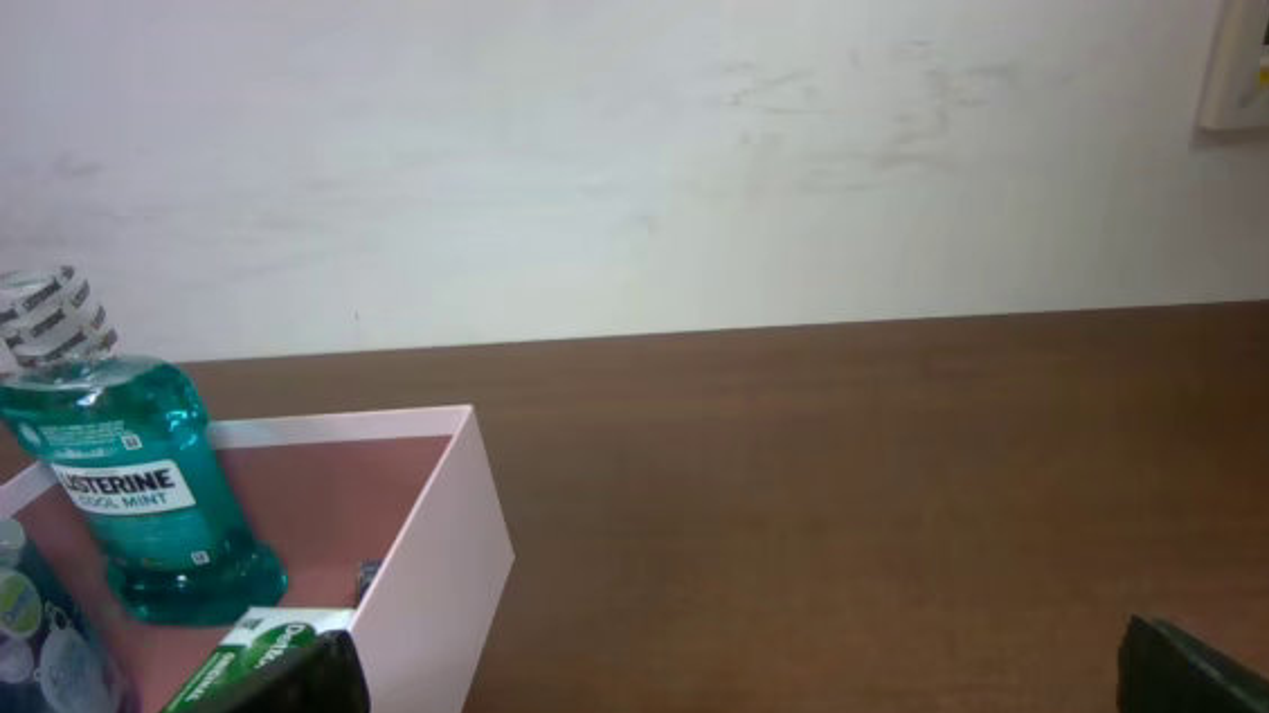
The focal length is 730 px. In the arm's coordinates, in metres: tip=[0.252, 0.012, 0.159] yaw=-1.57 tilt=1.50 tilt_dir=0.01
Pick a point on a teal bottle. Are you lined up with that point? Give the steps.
Teal bottle: at (124, 486)
Where the gripper would land if lowered vertically: below the image
Offset right in the image: about -0.261 m
Offset up in the image: about 0.185 m
Image right, in the arm's axes = (cos(yaw), sin(yaw)) = (cos(-1.57), sin(-1.57)) = (0.001, -1.000)
Image up, in the arm's axes = (-sin(yaw), cos(yaw)) = (1.000, 0.001)
Move = offset right * image right + offset up * image up = -0.261 * (0.001, -1.000) + 0.185 * (1.000, 0.001) = (0.185, 0.261) m
New position = tip + move = (0.252, 0.012) + (0.185, 0.261) = (0.437, 0.273) m
Length of the move = sqrt(0.185^2 + 0.261^2) = 0.320 m
Lined up (within 0.02 m)? 0.320 >= 0.02, so no
